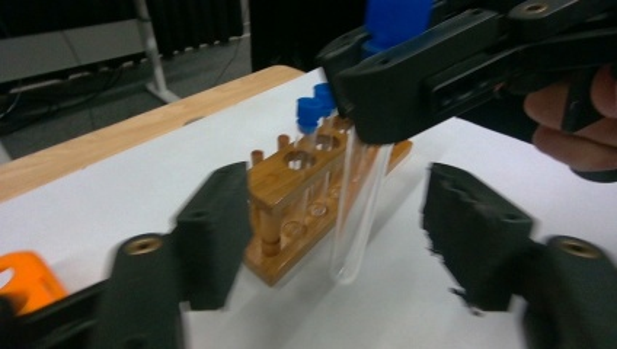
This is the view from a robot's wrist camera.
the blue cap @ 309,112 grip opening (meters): 0.015
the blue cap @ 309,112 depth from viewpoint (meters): 0.195
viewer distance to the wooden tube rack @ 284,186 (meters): 0.195
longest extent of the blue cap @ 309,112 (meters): 0.022
